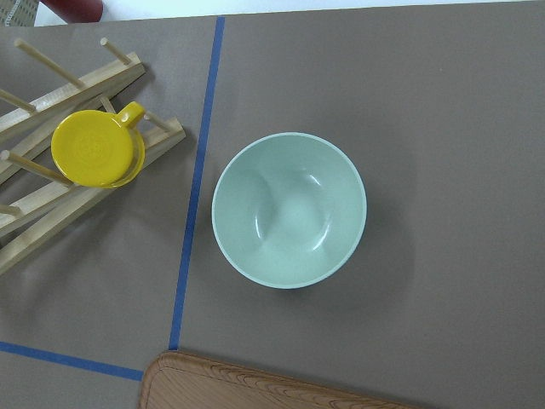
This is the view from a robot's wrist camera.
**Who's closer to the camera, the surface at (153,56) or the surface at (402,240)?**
The surface at (402,240)

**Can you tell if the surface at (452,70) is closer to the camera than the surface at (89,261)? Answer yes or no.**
Yes

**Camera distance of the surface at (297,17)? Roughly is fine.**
~17 inches

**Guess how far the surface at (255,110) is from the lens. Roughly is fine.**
~17 inches

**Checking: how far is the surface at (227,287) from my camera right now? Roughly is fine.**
~16 inches

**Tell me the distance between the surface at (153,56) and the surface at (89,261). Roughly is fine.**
~10 inches

